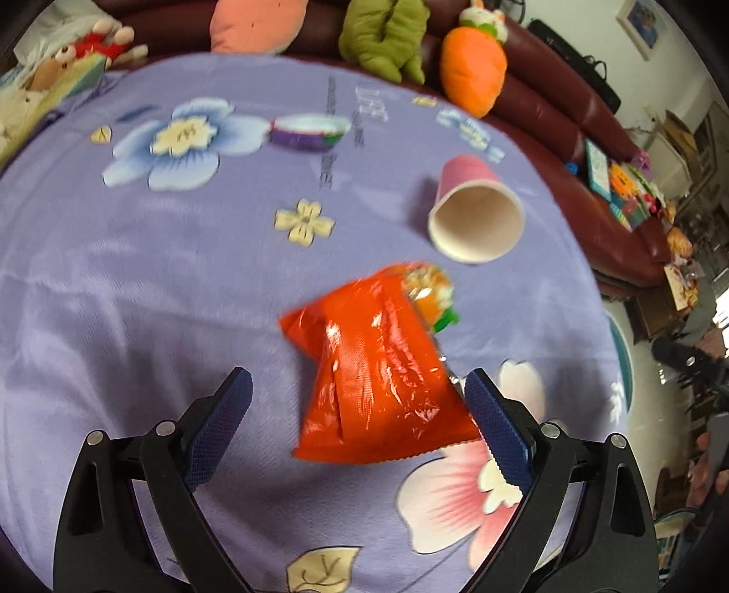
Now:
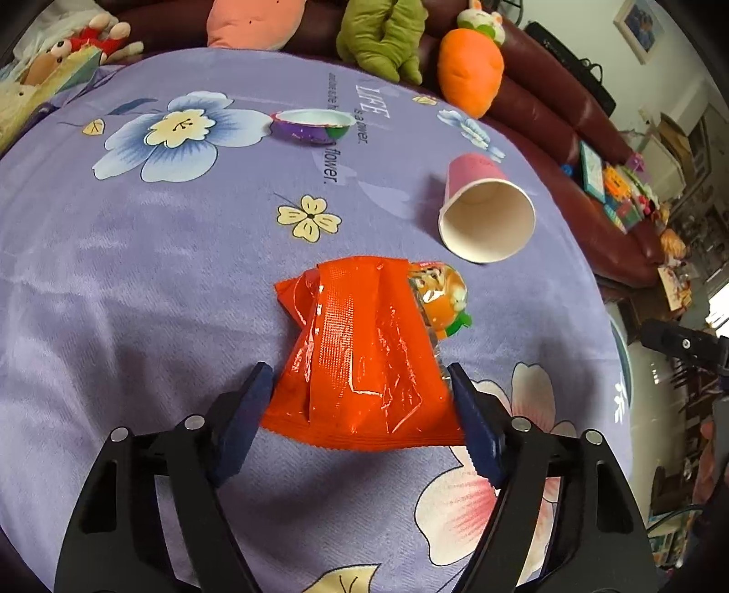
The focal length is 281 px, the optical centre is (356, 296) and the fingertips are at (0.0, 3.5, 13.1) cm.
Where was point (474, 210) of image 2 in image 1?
[465, 211]
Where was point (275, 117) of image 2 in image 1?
[274, 125]
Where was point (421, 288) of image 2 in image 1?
[405, 288]
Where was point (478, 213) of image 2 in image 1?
[469, 215]
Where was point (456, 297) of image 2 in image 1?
[441, 296]
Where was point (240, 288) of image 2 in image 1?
[239, 287]
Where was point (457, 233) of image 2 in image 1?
[448, 235]
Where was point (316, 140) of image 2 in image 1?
[313, 146]
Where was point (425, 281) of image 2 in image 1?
[409, 281]
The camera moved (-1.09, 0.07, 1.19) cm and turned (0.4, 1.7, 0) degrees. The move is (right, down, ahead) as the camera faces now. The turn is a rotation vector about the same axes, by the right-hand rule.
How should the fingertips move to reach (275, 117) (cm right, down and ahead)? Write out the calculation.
Same point in image 1: (274, 125)
Lens distortion: large, but it mostly cancels out here
Corrected for the turn = (274, 125) rotated by (-0.4, -1.7, 0) degrees = (265, 126)
Parallax in x = 265 - 275 = -10 px
Pixels from centre = 265 - 356 = -91 px
Depth = (focal length * move right - pixels from centre * move ahead) / parallax = (281 * (-1.09) - (-91) * 1.19) / (-10) = (-306.29 - (-108.29)) / (-10) = -198 / (-10) = 19.8 cm
Right of the camera ~ -6.9 cm
Down from the camera ~ -15.3 cm
From the fingertips = (right, down, depth) - fingertips = (-6.9, -15.3, 19.8) - (0.0, 3.5, 13.1) = (-6.9, -18.8, 6.7) cm
If I closed now, would that point be between the fingertips? no
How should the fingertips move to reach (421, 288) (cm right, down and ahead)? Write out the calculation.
Same point in image 1: (405, 288)
Lens distortion: small
Corrected for the turn = (405, 288) rotated by (-0.4, -1.7, 0) degrees = (396, 290)
Parallax in x = 396 - 421 = -25 px
Pixels from centre = 396 - 356 = 40 px
Depth = (focal length * move right - pixels from centre * move ahead) / parallax = (281 * (-1.09) - 40 * 1.19) / (-25) = (-306.29 - 47.6) / (-25) = -353.89 / (-25) = 14.2 cm
Right of the camera = (x - centre x) * depth / focal length = (421 - 356) * 14.2 / 281 = 3.3 cm
Down from the camera = (y - centre y) * depth / focal length = (288 - 296) * 14.2 / 281 = -0.4 cm
From the fingertips = (right, down, depth) - fingertips = (3.3, -0.4, 14.2) - (0.0, 3.5, 13.1) = (3.3, -3.9, 1.1) cm
If I closed now, would that point be between the fingertips? no
